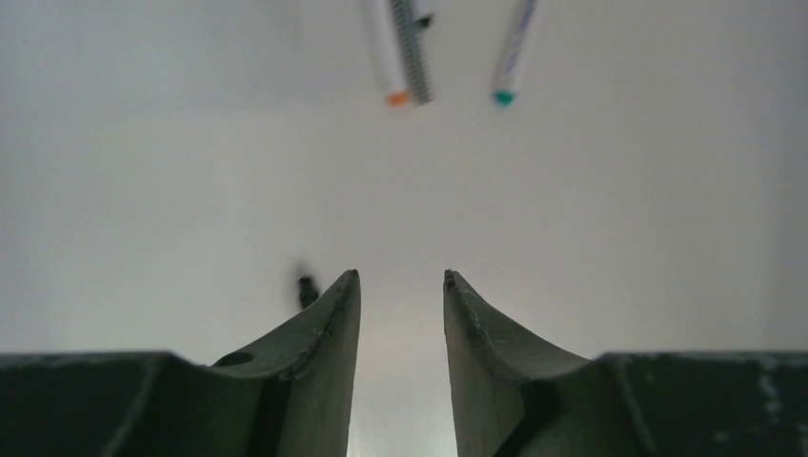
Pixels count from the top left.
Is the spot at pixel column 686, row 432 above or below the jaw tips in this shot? The spot at pixel column 686, row 432 appears below the jaw tips in the shot.
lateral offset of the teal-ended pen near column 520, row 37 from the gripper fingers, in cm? 6.9 centimetres right to line up with the teal-ended pen near column 520, row 37.
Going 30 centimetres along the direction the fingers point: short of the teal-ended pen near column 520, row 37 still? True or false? false
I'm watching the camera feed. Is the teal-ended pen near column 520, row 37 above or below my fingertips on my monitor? In the photo, the teal-ended pen near column 520, row 37 is above the fingertips.
